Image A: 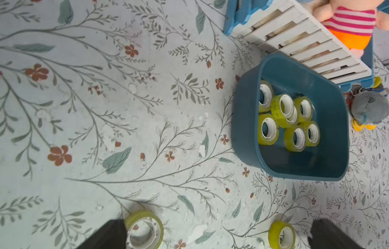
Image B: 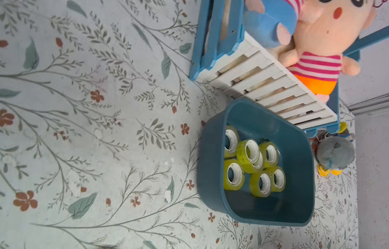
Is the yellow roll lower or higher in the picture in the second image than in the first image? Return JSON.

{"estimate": "lower"}

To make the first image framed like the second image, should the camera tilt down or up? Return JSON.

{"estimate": "up"}

